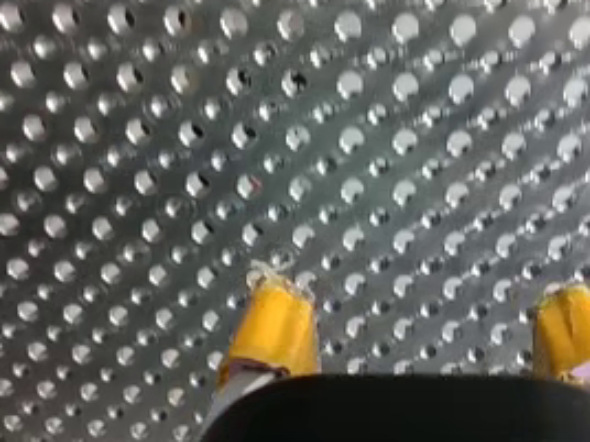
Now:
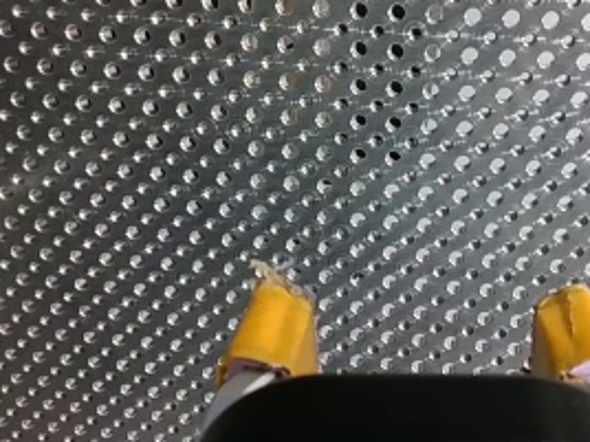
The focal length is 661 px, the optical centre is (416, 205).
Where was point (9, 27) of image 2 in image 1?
out of view
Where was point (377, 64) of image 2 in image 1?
out of view
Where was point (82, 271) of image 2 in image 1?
out of view
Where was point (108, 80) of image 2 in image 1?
out of view
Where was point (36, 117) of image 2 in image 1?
out of view
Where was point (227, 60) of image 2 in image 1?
out of view
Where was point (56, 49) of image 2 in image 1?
out of view
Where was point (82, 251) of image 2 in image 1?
out of view
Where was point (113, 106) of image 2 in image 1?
out of view
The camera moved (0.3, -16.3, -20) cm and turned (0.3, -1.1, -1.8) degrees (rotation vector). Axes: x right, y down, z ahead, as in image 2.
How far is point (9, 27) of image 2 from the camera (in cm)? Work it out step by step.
Same point in image 1: out of view, so can't triangulate
Depth by eye ≈ 36.5 cm
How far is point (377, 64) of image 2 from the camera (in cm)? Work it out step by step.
Same point in image 1: out of view, so can't triangulate
Depth by eye ≈ 35.3 cm
